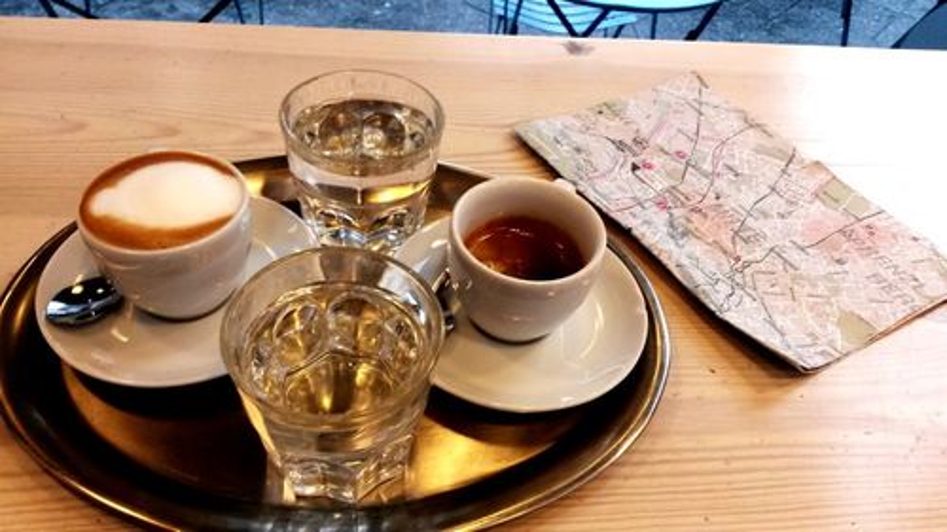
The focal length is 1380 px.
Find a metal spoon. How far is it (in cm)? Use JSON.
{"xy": [82, 301], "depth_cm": 64.1}
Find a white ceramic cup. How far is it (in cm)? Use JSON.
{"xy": [177, 264], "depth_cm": 60.2}
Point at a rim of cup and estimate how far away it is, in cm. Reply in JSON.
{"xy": [180, 247], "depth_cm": 60.2}
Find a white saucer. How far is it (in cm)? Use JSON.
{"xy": [146, 334], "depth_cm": 63.7}
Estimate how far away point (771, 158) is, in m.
0.804
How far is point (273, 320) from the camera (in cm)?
62.6
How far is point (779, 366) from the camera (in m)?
0.678
